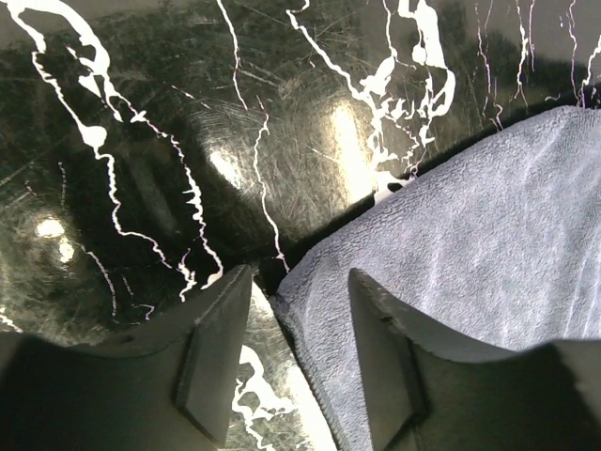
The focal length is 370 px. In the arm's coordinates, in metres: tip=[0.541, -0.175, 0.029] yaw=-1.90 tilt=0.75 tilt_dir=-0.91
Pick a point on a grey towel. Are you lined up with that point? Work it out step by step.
Grey towel: at (486, 243)
Going straight down, the gripper lands at: (290, 271)
Offset right in the image ≈ 0.116 m
Offset up in the image ≈ -0.002 m
Image right, in the arm's axes = (cos(yaw), sin(yaw)) = (cos(-1.90), sin(-1.90)) = (-0.323, -0.946)
Image up, in the arm's axes = (-sin(yaw), cos(yaw)) = (0.946, -0.323)
Move = offset right * image right + offset up * image up = 0.116 * (-0.323, -0.946) + (-0.002) * (0.946, -0.323) = (-0.039, -0.109) m
Goal = tip + move = (0.541, -0.175) + (-0.039, -0.109) = (0.502, -0.284) m
Distance to move = sqrt((-0.039)^2 + (-0.109)^2) = 0.116 m
Lined up (within 0.02 m)? 0.116 >= 0.02, so no
